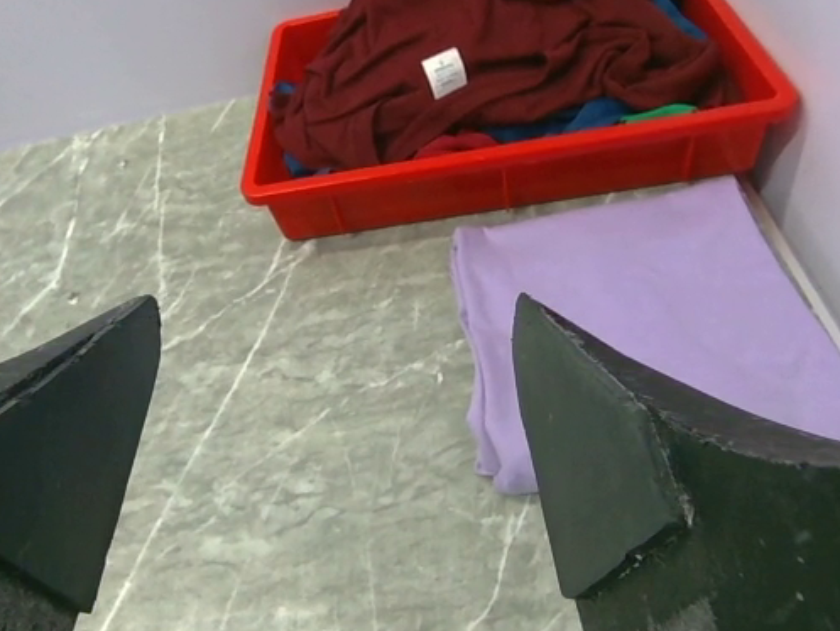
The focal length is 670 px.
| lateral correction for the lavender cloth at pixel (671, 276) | Right |
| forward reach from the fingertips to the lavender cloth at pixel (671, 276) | 195 mm |
